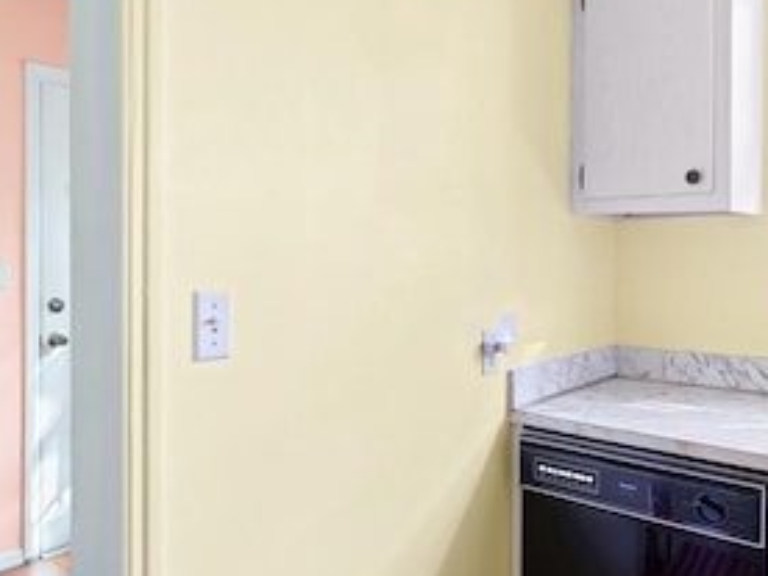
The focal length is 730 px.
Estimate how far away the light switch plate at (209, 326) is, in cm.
125.1
